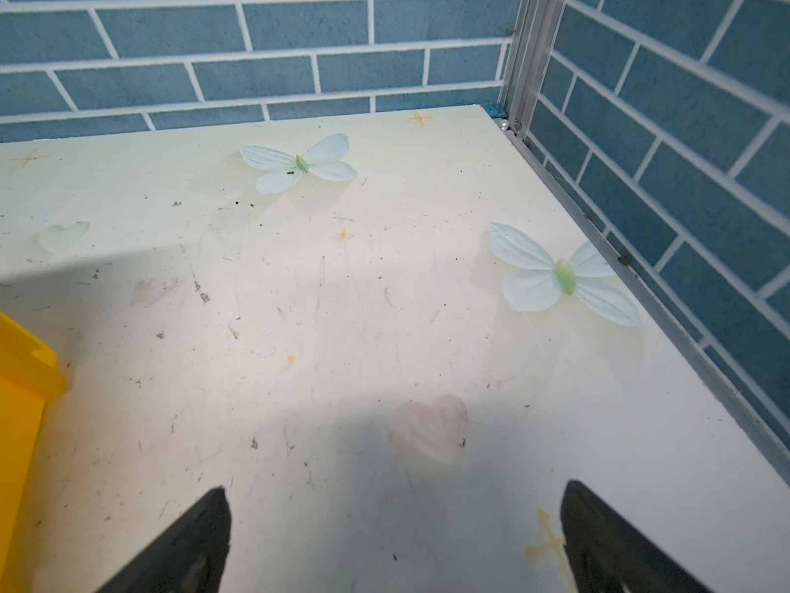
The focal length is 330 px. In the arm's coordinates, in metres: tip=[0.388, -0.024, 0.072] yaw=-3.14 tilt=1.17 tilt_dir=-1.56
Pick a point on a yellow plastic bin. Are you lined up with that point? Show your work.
Yellow plastic bin: at (8, 381)
Where the gripper would land if lowered vertically: (383, 530)
Offset right in the picture ≈ -0.164 m
Offset up in the picture ≈ 0.048 m
Picture right, in the arm's axes = (cos(yaw), sin(yaw)) = (cos(-3.14), sin(-3.14)) = (-1.000, -0.002)
Picture up, in the arm's axes = (-sin(yaw), cos(yaw)) = (0.002, -1.000)
Move = offset right × picture right + offset up × picture up = -0.164 × (-1.000, -0.002) + 0.048 × (0.002, -1.000) = (0.164, -0.048) m
Target = tip + move = (0.388, -0.024) + (0.164, -0.048) = (0.552, -0.072) m
Distance to move = √(0.164² + (-0.048)²) = 0.171 m
Lined up (within 0.02 m)? 0.171 ≥ 0.02, so no
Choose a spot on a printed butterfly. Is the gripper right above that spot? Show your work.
Printed butterfly: at (321, 163)
Where the gripper would land if lowered vertically: (383, 530)
Offset right in the picture ≈ -0.059 m
Offset up in the picture ≈ 0.275 m
Picture right, in the arm's axes = (cos(yaw), sin(yaw)) = (cos(-3.14), sin(-3.14)) = (-1.000, -0.002)
Picture up, in the arm's axes = (-sin(yaw), cos(yaw)) = (0.002, -1.000)
Move = offset right × picture right + offset up × picture up = -0.059 × (-1.000, -0.002) + 0.275 × (0.002, -1.000) = (0.060, -0.275) m
Target = tip + move = (0.388, -0.024) + (0.060, -0.275) = (0.448, -0.299) m
Distance to move = √(0.060² + (-0.275)²) = 0.281 m
Lined up (within 0.02 m)? 0.281 ≥ 0.02, so no
